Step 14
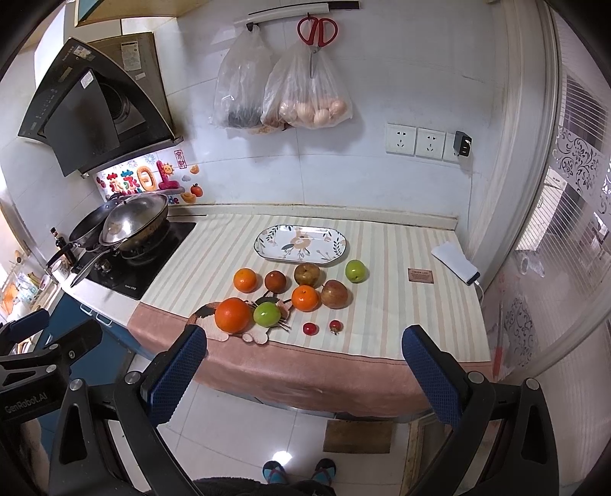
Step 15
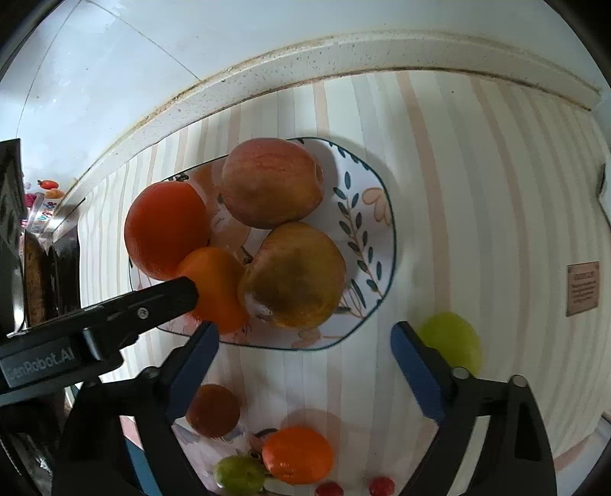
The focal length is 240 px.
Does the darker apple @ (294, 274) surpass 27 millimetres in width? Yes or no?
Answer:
Yes
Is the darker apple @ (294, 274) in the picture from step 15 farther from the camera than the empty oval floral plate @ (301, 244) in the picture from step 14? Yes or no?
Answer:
No
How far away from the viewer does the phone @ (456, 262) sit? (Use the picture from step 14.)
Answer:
607 millimetres
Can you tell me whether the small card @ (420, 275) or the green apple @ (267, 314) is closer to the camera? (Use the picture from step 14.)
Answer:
The green apple
